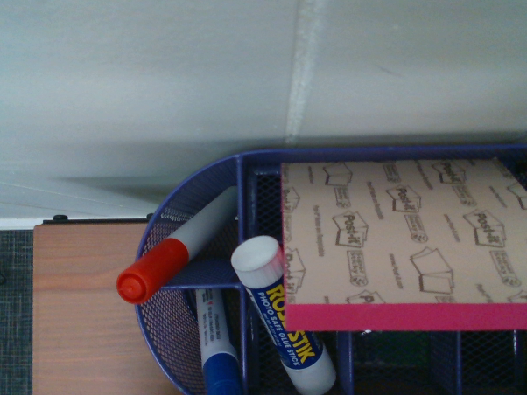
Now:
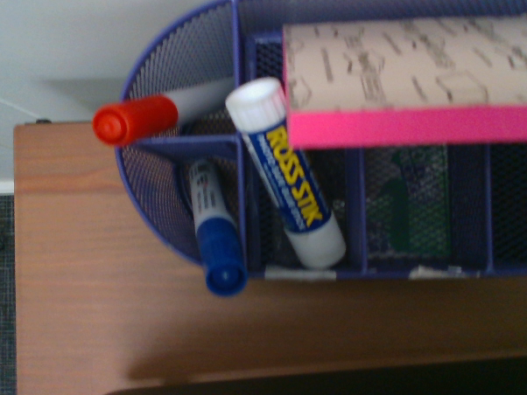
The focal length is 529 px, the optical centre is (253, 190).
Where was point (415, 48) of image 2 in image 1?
[394, 210]
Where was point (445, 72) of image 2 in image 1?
[418, 247]
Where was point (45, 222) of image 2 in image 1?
[60, 316]
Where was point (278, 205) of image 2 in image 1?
[276, 344]
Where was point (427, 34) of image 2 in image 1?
[406, 187]
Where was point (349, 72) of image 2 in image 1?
[337, 244]
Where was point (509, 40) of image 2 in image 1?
[478, 201]
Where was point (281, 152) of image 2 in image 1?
[279, 305]
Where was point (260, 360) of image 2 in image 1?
out of view
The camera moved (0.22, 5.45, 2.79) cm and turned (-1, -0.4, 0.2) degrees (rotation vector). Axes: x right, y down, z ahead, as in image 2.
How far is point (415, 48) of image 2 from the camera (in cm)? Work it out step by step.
Match in image 1: (394, 210)
Lens distortion: small
Corrected for the turn = (394, 210) rotated by (1, 0.4, -0.2) degrees = (398, 200)
Shift in y = 200 - 48 = 152 px
Pixels from centre = 200 - 190 = 10 px
Depth = (focal length · move down - pixels from centre · move ahead) / shift = (529 · 5.45 - 10 · 2.79) / 152 = (2883.05 - 27.9) / 152 = 2855.15 / 152 = 18.8 cm
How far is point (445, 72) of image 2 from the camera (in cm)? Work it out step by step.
Match in image 1: (418, 247)
Lens distortion: small
Corrected for the turn = (418, 247) rotated by (1, 0.4, -0.2) degrees = (422, 237)
Shift in y = 237 - 72 = 165 px
Pixels from centre = 237 - 190 = 47 px
Depth = (focal length · move down - pixels from centre · move ahead) / shift = (529 · 5.45 - 47 · 2.79) / 165 = (2883.05 - 131.13) / 165 = 2751.92 / 165 = 16.7 cm
